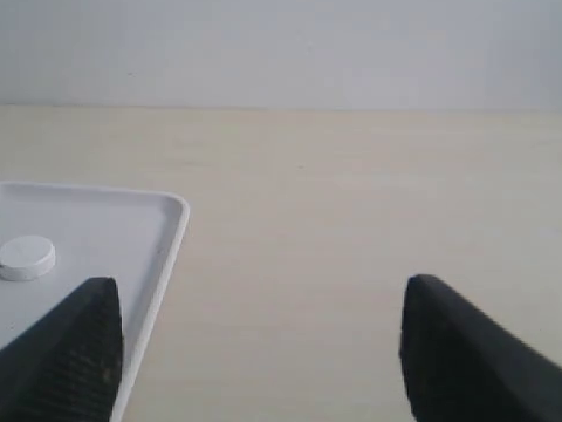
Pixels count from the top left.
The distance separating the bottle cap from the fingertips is three hundred forty-five millimetres.
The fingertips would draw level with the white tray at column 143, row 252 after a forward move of two hundred ninety-six millimetres.
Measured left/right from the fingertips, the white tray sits eighty-seven millimetres to the left.
